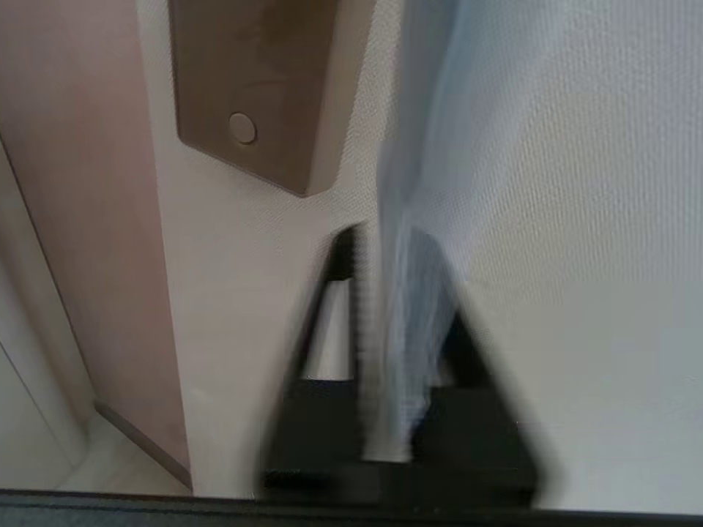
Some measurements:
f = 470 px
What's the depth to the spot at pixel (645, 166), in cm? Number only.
15.5

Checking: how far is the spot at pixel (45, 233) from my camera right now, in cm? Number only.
61.4

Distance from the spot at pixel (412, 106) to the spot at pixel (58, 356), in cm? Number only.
80.0

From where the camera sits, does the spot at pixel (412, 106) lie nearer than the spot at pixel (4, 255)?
Yes

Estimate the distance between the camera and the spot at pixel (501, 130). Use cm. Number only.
16.4

